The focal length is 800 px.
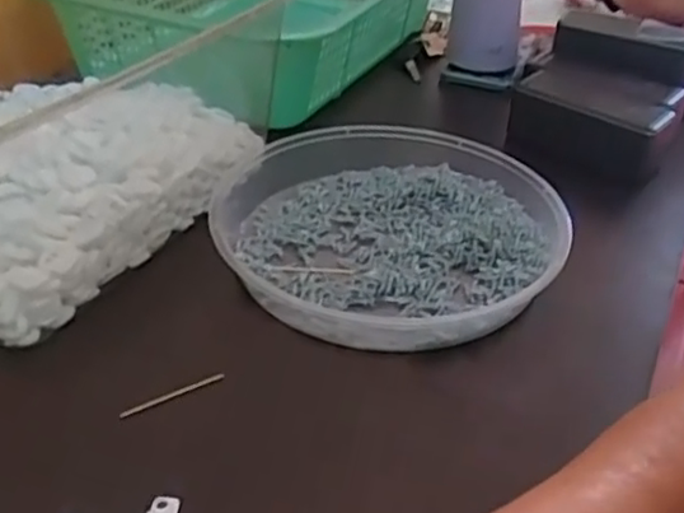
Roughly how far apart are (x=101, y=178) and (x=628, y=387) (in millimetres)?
347

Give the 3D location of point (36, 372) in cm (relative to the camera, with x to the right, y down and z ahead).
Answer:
(-16.6, 6.3, 44.8)

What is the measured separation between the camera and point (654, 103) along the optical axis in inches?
26.06

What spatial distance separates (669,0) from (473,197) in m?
0.679

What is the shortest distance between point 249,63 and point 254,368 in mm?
286

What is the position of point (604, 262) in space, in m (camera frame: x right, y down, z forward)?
(0.188, 0.005, 0.559)

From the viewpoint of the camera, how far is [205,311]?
0.496 m

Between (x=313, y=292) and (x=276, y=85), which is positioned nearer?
(x=313, y=292)

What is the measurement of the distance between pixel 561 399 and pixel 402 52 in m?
0.493

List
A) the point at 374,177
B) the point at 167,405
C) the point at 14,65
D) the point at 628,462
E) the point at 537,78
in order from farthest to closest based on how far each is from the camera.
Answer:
the point at 14,65 → the point at 537,78 → the point at 374,177 → the point at 167,405 → the point at 628,462

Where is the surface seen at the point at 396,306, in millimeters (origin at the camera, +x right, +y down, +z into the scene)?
(34, 31, 502)

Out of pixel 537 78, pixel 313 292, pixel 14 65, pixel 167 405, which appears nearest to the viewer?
pixel 167 405

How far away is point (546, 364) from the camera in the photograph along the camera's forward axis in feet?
1.524

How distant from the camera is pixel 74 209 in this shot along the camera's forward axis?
490mm

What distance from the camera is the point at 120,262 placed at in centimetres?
51.2

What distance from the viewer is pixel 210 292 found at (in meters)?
0.508

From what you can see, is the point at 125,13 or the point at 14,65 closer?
the point at 125,13

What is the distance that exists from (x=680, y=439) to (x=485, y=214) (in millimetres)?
271

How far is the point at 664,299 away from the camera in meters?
0.512

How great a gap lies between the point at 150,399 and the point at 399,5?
1.588 ft

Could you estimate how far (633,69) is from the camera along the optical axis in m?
0.714

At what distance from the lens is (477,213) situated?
0.569 meters
